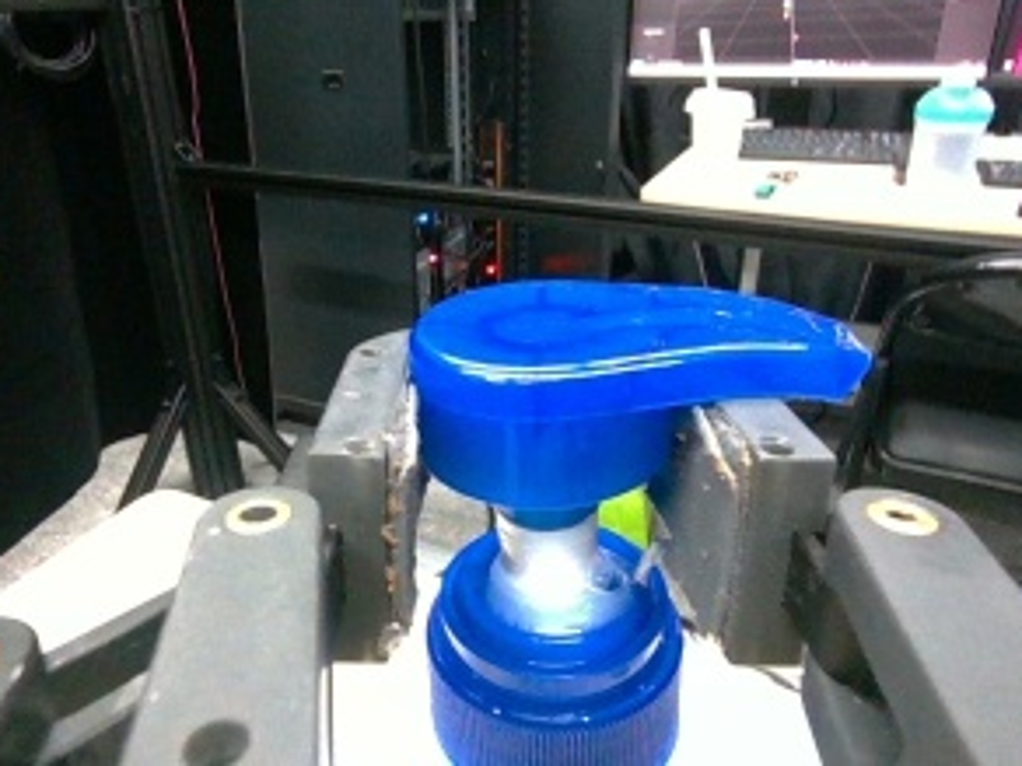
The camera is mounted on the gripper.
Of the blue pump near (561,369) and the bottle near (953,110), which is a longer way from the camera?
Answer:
The bottle is further.
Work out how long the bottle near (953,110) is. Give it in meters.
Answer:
Around 0.137 meters long.
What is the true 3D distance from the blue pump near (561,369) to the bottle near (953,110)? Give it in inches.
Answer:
It's about 44.2 inches.
